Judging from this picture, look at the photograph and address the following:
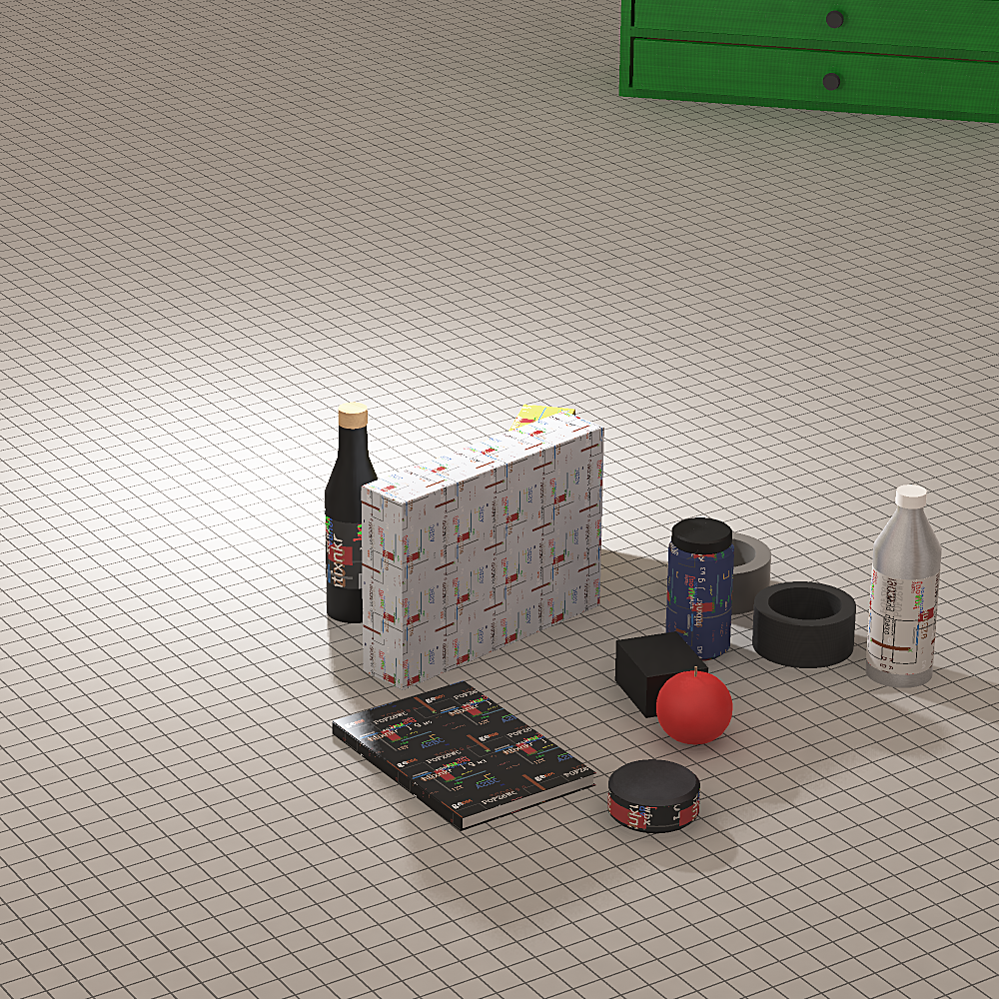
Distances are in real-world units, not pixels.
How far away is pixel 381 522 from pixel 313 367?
0.874 m

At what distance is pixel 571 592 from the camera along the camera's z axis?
3242mm

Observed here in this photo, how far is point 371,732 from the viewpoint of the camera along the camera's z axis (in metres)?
2.992

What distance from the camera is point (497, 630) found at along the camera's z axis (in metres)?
3.175

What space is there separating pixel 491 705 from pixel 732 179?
5.662 feet

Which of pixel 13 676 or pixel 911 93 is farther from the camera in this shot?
pixel 911 93

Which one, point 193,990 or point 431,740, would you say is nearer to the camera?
point 193,990

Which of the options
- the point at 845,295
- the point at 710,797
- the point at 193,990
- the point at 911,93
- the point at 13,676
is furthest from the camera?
the point at 911,93

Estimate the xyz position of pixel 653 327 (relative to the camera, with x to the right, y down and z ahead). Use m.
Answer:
(0.201, -0.224, 4.033)

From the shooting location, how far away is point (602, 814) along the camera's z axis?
2880 millimetres

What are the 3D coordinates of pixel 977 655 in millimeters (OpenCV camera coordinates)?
(490, 160, 3183)

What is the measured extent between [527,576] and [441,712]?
21.8 cm

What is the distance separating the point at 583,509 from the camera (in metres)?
3.215

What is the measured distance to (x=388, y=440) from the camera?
12.086 feet

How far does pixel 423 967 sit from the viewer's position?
2.641m

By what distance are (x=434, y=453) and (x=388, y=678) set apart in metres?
0.587

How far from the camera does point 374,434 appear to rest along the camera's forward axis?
3.700 metres

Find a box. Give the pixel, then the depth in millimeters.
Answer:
[652,666], 3053 millimeters
